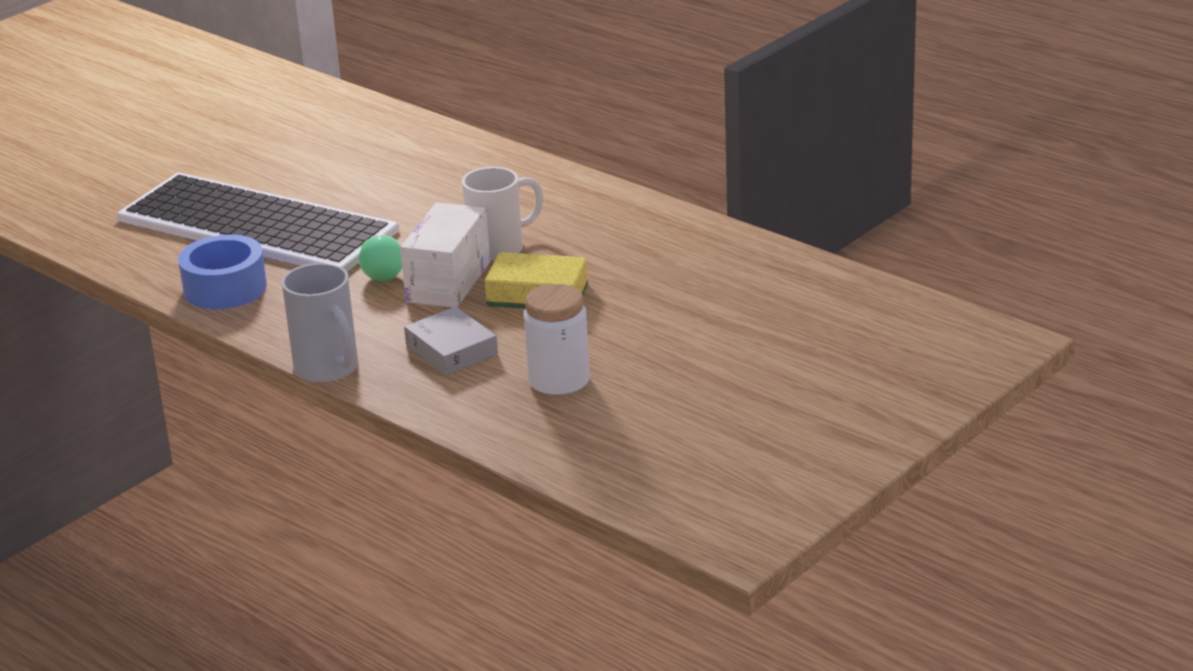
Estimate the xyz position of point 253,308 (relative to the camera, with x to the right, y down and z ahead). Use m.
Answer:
(-0.417, -0.032, 2.710)

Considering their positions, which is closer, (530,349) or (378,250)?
(530,349)

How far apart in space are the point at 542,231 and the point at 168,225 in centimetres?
48.6

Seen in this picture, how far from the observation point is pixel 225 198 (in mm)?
2930

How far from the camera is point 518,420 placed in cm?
246.7

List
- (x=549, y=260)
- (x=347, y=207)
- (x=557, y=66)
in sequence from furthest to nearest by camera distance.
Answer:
(x=557, y=66) → (x=347, y=207) → (x=549, y=260)

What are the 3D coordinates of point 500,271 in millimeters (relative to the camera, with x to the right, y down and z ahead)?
(-115, -77, 2685)

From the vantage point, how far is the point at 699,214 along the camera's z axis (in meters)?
2.865

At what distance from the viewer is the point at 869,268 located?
272.3 centimetres

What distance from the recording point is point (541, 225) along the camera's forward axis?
2862 millimetres

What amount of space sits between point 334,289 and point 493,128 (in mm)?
2844

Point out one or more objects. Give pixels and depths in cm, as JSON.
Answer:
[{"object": "mug", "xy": [500, 205], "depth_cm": 274.9}, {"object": "sponge", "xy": [530, 274], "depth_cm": 267.6}]

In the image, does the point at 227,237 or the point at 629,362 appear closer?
the point at 629,362

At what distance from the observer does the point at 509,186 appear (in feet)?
9.011

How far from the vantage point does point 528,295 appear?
97.62 inches

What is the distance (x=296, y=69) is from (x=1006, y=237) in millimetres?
1939

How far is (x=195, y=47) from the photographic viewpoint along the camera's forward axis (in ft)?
11.204

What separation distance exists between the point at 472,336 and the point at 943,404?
545mm
